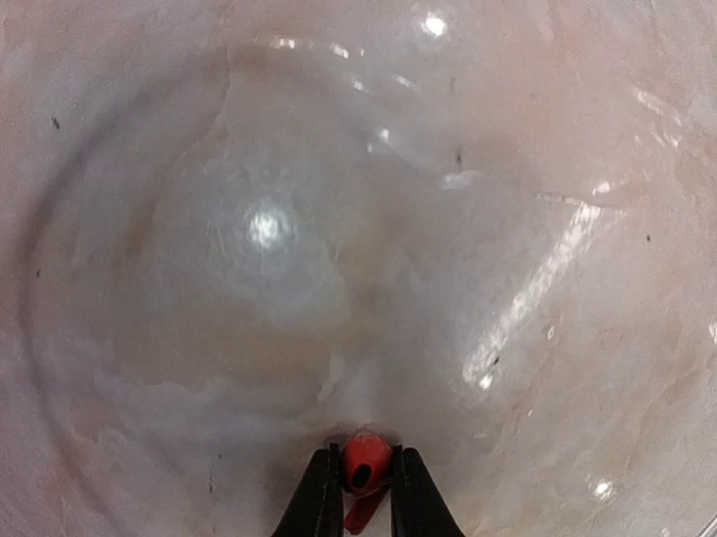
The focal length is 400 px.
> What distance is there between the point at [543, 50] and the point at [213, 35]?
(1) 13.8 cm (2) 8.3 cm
(2)
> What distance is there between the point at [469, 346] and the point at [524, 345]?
1.4 cm
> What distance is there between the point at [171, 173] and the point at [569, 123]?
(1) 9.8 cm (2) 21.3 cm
(1)
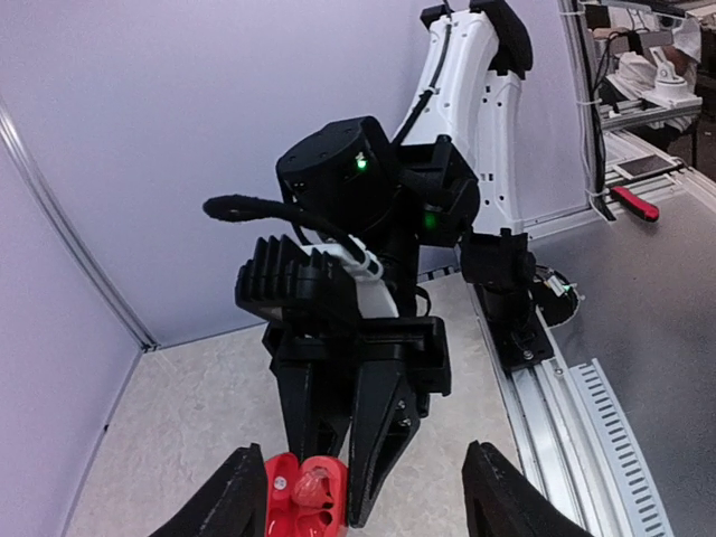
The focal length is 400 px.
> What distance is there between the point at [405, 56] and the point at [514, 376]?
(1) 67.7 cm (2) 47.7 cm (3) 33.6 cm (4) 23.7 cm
(2)
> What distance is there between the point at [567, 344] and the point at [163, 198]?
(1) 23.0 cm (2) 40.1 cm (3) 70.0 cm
(3)
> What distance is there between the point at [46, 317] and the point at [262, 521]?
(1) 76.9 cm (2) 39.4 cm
(1)
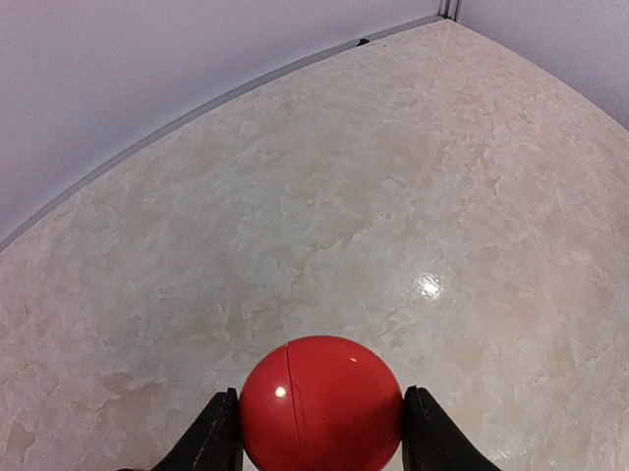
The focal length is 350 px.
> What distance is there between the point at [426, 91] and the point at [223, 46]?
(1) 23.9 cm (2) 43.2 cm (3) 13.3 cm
(1)
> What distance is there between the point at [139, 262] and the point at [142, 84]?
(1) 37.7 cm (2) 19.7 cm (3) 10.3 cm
(2)
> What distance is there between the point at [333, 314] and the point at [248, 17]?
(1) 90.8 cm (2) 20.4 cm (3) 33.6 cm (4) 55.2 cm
(3)
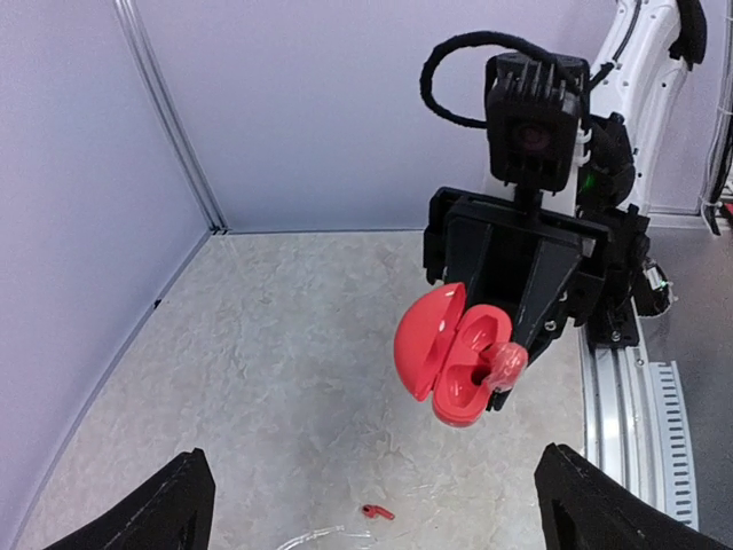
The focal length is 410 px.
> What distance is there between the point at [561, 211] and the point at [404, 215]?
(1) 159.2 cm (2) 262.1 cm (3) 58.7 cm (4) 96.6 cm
(3)
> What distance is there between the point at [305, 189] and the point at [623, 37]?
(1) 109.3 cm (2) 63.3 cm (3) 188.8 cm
(2)
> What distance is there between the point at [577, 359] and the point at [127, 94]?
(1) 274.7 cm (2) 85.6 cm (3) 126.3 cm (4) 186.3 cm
(2)
